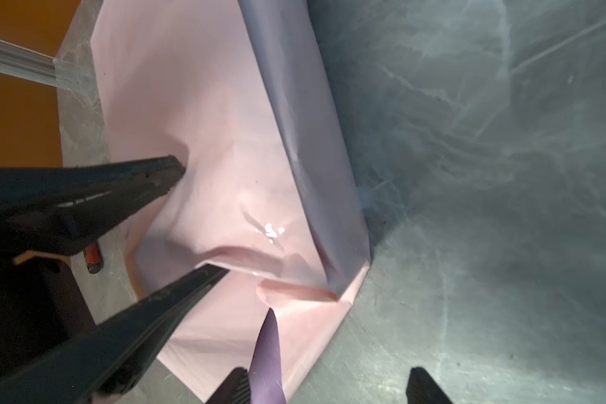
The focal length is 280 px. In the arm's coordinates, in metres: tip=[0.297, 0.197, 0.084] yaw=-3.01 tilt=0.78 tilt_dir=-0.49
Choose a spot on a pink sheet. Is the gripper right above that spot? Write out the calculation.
Pink sheet: at (213, 81)
Spot straight below the gripper: (405, 317)
Error right in the picture ≈ -0.049 m
Error up in the picture ≈ 0.102 m
Picture right, in the arm's axes = (cos(yaw), sin(yaw)) = (cos(-3.01), sin(-3.01)) = (-0.991, -0.131)
Picture up, in the arm's axes = (-sin(yaw), cos(yaw)) = (0.131, -0.991)
Move = error right × picture right + error up × picture up = -0.049 × (-0.991, -0.131) + 0.102 × (0.131, -0.991) = (0.062, -0.095) m
Goal = tip + move = (0.297, 0.197) + (0.062, -0.095) = (0.359, 0.102) m
Distance to move = √(0.062² + (-0.095)²) = 0.113 m
Lined up (within 0.02 m)? 0.113 ≥ 0.02, so no
